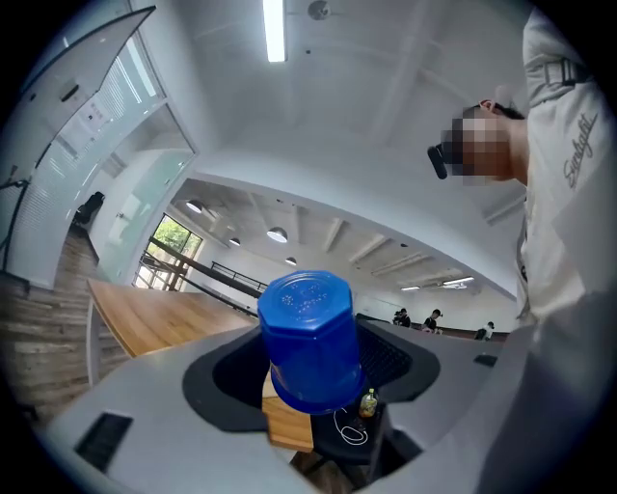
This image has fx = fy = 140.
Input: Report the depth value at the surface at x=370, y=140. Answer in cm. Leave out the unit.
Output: 202.7
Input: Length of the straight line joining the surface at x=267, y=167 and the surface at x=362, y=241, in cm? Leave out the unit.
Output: 438.1
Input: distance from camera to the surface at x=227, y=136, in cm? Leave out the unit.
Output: 202.2
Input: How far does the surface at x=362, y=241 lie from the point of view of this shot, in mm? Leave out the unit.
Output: 5279
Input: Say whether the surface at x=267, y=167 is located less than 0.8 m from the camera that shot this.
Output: no
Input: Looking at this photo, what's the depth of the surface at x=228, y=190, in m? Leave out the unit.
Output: 4.652
